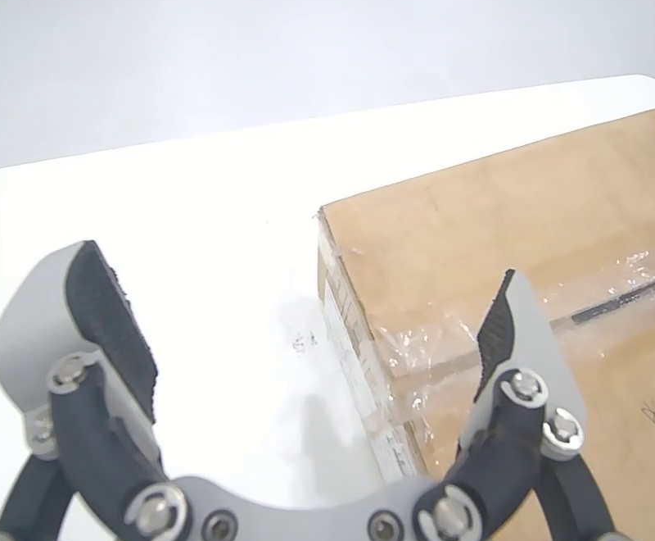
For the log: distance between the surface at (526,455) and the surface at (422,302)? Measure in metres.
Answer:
0.158 m
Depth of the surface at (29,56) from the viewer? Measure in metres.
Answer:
1.341 m
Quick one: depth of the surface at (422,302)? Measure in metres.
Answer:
0.231 m
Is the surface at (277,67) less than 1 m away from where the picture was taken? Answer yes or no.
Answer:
no
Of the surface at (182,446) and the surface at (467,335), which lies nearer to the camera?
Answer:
the surface at (467,335)
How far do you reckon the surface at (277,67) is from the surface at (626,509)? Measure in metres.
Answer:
1.502 m
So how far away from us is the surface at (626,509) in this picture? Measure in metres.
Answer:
0.196 m
